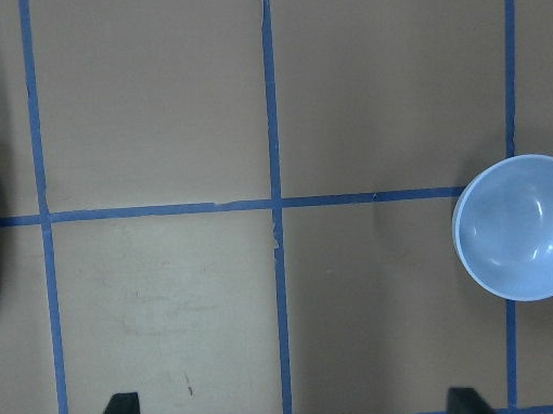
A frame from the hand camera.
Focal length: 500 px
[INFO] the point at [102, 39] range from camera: 49.4 cm
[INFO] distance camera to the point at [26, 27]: 49.0 cm
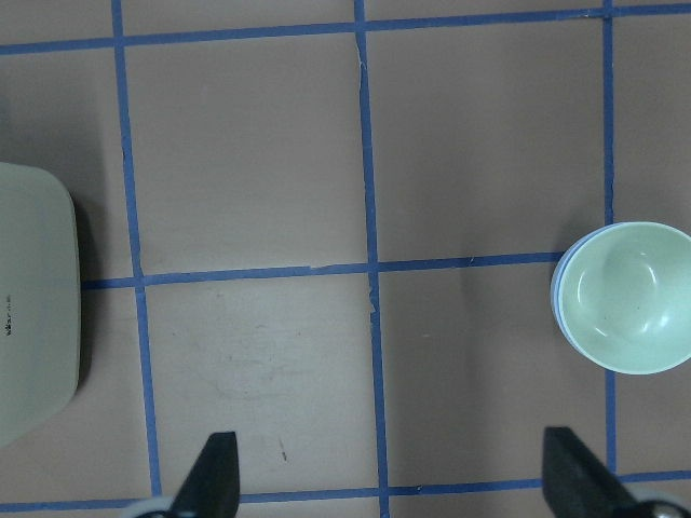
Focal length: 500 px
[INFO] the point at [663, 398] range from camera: 51.8 cm
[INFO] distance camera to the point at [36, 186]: 43.7 cm
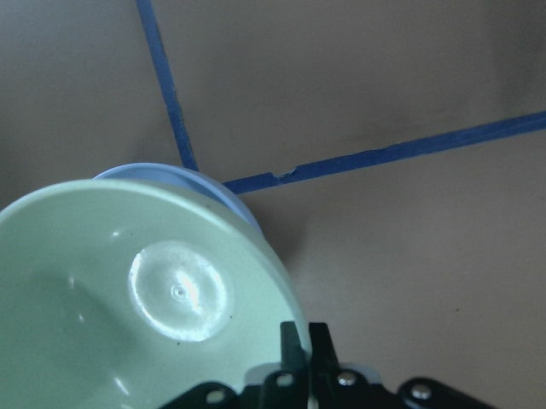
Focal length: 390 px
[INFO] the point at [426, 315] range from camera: 25.4 cm
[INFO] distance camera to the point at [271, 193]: 25.5 cm
